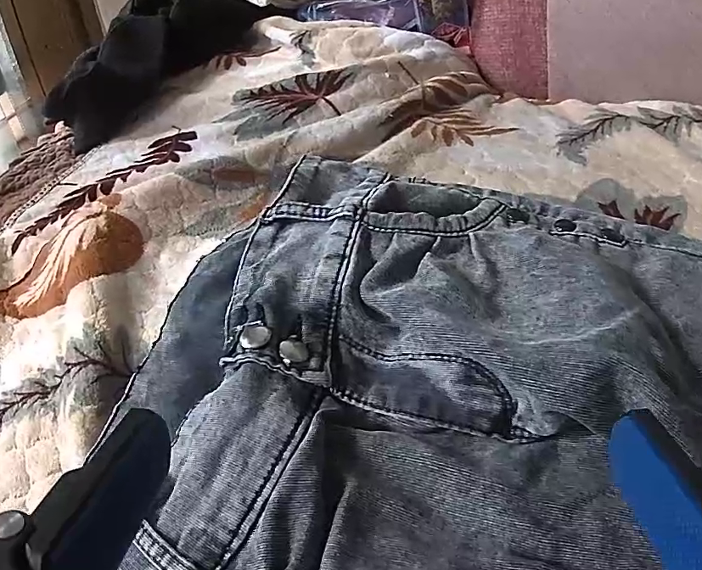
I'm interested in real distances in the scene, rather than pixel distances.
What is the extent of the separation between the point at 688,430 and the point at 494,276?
5.34 inches

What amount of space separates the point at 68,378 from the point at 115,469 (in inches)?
8.89

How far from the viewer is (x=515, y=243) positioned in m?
0.292

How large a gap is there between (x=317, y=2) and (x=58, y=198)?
38.4 centimetres

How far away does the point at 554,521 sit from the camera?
0.617 ft

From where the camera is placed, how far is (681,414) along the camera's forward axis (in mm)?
186

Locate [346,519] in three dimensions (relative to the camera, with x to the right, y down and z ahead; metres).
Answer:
(-0.003, 0.094, 0.194)

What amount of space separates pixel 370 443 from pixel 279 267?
0.368 feet

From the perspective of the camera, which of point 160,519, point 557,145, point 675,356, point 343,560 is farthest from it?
point 557,145

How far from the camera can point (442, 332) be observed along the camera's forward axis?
22.9 cm

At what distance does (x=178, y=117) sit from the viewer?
0.546 meters

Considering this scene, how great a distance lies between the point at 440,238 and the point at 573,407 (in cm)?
13.8

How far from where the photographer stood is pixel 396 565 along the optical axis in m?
0.177

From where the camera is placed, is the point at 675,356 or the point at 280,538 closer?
the point at 280,538

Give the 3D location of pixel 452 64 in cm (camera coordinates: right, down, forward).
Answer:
(11.1, -24.4, 53.2)

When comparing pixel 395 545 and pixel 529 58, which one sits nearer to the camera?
pixel 395 545

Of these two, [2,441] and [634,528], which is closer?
[634,528]

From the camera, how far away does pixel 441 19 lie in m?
0.540

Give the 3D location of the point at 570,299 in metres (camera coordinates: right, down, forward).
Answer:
(0.108, 0.008, 0.240)

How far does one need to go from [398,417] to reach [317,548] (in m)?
0.075

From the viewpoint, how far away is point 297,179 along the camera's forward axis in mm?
353

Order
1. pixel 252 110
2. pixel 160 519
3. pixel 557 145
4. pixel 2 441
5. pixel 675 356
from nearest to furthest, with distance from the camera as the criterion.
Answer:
1. pixel 160 519
2. pixel 675 356
3. pixel 2 441
4. pixel 557 145
5. pixel 252 110

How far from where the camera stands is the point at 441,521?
0.197 m
